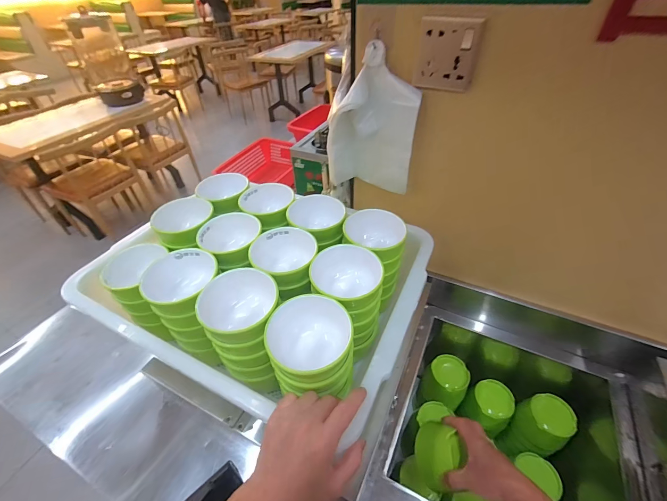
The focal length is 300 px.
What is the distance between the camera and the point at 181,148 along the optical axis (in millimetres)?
2369

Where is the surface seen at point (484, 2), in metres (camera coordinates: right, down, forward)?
(0.198, -0.325, 0.396)

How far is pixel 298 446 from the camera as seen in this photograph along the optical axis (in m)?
0.296

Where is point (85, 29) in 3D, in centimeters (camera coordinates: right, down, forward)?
(-156.7, -140.0, 192.0)

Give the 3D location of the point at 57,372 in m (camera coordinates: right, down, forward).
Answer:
(-0.615, 0.271, 0.672)

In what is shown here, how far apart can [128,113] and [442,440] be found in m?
2.516

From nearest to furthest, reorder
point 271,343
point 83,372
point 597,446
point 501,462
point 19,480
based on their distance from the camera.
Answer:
1. point 271,343
2. point 501,462
3. point 597,446
4. point 83,372
5. point 19,480

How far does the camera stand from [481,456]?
0.445 m

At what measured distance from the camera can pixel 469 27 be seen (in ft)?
1.346

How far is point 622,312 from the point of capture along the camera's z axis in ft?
2.014

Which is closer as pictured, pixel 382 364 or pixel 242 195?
pixel 382 364

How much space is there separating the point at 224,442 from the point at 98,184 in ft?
6.882

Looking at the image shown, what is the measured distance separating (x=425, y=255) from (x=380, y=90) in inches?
11.47

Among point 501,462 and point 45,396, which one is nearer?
point 501,462

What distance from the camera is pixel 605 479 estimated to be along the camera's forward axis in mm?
567

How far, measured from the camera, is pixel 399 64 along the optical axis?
0.479m

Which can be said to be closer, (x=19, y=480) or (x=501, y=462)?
(x=501, y=462)

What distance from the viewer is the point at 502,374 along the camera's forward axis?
2.640 feet

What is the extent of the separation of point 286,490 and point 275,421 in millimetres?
62

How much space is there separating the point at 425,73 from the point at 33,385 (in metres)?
0.985

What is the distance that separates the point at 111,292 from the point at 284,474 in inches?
16.11

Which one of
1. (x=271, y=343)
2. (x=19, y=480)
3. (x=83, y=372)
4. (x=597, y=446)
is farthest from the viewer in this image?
(x=19, y=480)

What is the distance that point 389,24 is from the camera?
45.8cm
